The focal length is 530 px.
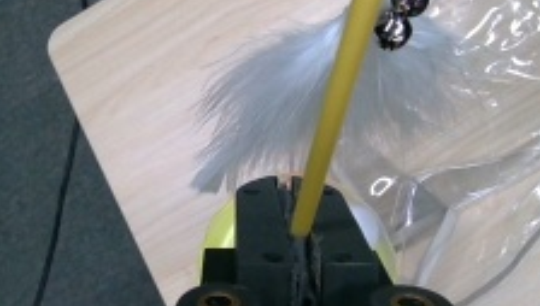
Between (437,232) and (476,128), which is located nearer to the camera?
(437,232)

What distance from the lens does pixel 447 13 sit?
492mm

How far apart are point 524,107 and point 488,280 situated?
0.153 meters

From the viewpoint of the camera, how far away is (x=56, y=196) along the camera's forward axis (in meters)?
1.173

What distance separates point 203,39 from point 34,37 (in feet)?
3.035

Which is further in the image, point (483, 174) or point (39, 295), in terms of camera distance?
point (39, 295)

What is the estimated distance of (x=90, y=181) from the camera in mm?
1171

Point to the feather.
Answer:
(259, 97)

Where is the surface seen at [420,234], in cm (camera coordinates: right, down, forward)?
(12.7, 7.0, 44.8)

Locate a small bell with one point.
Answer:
(396, 1)

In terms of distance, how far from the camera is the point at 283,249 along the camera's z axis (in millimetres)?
92

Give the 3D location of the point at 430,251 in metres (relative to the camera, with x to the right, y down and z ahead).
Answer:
(0.126, 0.079, 0.417)

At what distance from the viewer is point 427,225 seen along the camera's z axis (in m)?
0.448

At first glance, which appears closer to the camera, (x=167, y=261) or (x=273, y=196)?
(x=273, y=196)

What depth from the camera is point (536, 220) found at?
44.6 cm

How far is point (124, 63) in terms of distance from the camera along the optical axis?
522mm

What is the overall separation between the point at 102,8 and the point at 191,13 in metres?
0.096

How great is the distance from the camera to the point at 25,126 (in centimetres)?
122.1

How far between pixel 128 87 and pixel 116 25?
2.72 inches

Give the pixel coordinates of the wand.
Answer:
(345,61)
